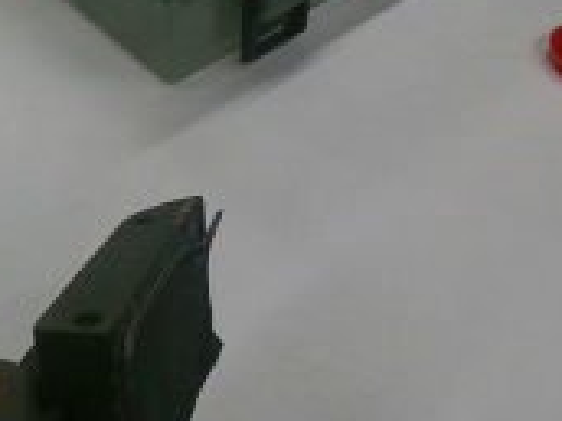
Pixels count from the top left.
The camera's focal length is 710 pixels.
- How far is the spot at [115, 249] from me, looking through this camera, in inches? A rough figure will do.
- approx. 4 inches
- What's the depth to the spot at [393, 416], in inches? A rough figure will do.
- approx. 7 inches
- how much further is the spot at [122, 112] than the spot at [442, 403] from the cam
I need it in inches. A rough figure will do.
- approx. 2 inches
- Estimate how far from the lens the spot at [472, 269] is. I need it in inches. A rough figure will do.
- approx. 8 inches
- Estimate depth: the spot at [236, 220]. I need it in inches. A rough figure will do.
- approx. 8 inches
